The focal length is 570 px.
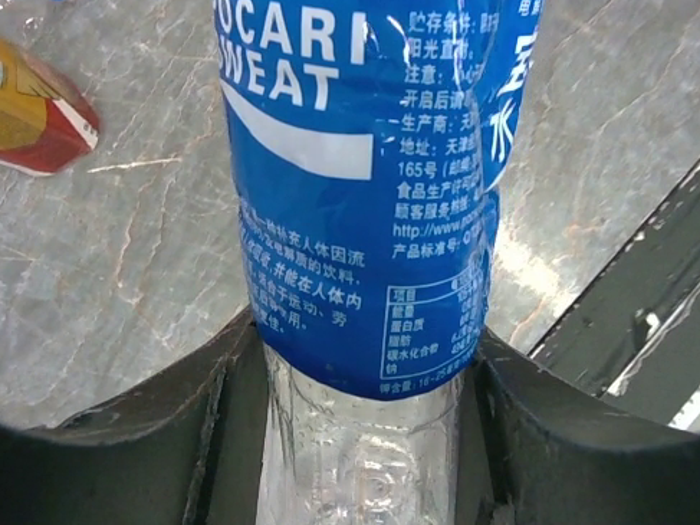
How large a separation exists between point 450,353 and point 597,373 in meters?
0.376

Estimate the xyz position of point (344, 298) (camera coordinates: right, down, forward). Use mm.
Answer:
(-1, 6, 90)

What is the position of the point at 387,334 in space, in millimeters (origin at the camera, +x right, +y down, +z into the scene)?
(6, 12, 93)

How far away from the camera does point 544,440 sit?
69 millimetres

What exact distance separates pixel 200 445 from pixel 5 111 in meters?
0.310

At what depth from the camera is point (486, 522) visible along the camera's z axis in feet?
0.316

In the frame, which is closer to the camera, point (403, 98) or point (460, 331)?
point (403, 98)

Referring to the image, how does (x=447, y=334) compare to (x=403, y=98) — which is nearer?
(x=403, y=98)

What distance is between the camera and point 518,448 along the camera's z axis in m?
0.079

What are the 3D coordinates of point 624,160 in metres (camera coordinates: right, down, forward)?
(0.215, -0.080, 0.431)

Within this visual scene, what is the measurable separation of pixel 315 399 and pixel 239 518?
0.98 inches

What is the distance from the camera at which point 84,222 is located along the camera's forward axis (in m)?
0.416

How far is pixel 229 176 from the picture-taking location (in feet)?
1.377

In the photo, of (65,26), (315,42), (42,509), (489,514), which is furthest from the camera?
(65,26)

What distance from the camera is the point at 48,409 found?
0.415 meters

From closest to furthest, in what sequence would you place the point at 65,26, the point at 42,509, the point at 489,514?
the point at 42,509, the point at 489,514, the point at 65,26

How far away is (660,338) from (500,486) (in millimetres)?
403

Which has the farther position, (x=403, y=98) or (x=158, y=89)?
(x=158, y=89)

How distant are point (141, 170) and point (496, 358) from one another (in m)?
0.373

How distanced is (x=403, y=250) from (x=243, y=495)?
0.056 m

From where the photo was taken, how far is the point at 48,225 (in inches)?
16.34

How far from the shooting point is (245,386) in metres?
0.103

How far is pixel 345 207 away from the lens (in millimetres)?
82
